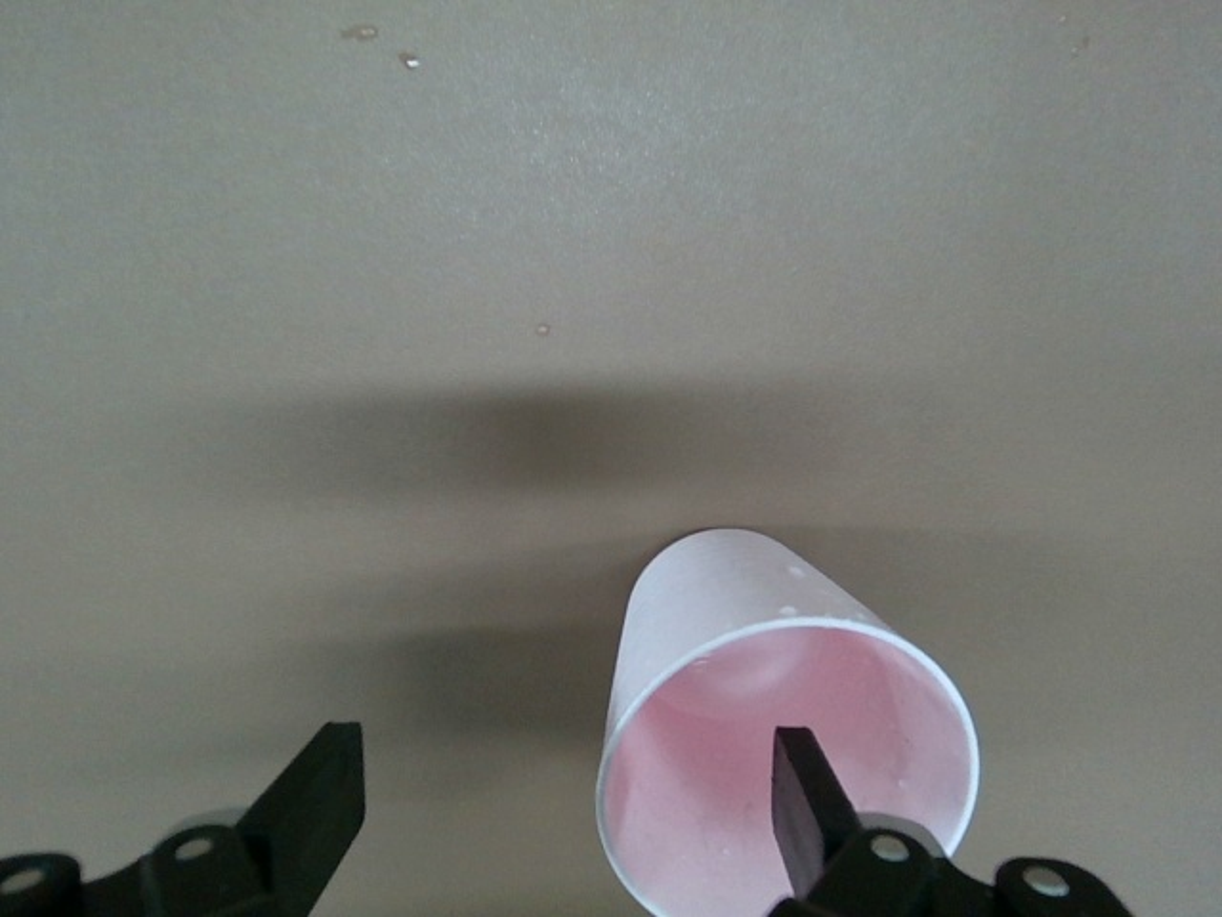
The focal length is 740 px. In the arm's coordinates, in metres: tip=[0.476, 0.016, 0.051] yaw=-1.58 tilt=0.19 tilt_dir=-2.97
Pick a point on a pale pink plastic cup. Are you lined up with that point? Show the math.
Pale pink plastic cup: pixel (905, 755)
Going straight down, the gripper lands at: (575, 617)
Offset right in the picture ~ 0.074 m
Offset up in the picture ~ -0.002 m
Picture right, in the arm's axes = (cos(yaw), sin(yaw)) = (cos(-1.58), sin(-1.58)) = (-0.009, -1.000)
Picture up, in the arm's axes = (-sin(yaw), cos(yaw)) = (1.000, -0.009)
Move = offset right * picture right + offset up * picture up = 0.074 * (-0.009, -1.000) + (-0.002) * (1.000, -0.009) = (-0.003, -0.074) m
New position = tip + move = (0.476, 0.016) + (-0.003, -0.074) = (0.473, -0.058) m
Length of the move = sqrt((-0.003)**2 + (-0.074)**2) = 0.074 m
Lined up (within 0.02 m)? 0.074 >= 0.02, so no
